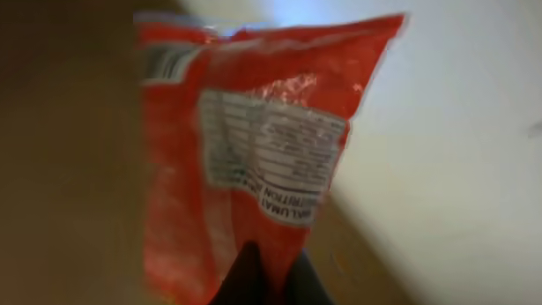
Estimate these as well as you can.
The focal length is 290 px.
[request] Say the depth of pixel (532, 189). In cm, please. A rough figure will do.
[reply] 36 cm
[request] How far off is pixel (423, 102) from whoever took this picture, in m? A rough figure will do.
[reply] 0.37 m
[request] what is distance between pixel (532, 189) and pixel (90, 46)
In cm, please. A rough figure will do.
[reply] 63 cm
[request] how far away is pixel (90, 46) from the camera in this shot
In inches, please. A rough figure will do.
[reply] 16 in
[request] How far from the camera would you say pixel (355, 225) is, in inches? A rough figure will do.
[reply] 22 in
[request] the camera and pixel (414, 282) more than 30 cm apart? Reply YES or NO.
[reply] YES
